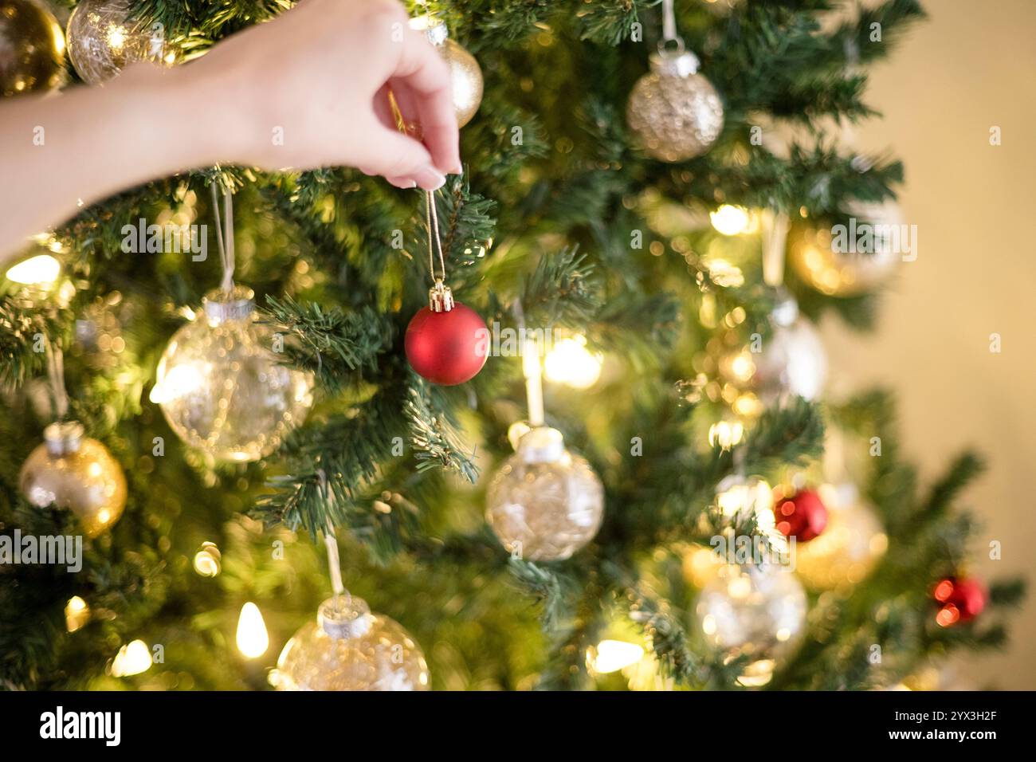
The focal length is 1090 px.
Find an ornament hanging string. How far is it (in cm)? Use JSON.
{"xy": [332, 547], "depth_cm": 56.0}
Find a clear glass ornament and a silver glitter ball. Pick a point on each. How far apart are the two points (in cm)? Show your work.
Clear glass ornament: at (230, 382), depth: about 53.3 cm
Silver glitter ball: at (674, 109), depth: about 59.0 cm
Offset across the image: about 27.0 cm
Depth offset = 59.0 - 53.3 = 5.7 cm
Straight-line distance = sqrt(offset across the image^2 + depth offset^2) = sqrt(27.0^2 + 5.7^2) = 27.6 cm
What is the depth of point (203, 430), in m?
0.542
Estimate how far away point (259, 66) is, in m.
0.421
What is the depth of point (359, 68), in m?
0.434
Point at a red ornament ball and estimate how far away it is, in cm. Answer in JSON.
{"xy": [448, 344], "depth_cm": 49.4}
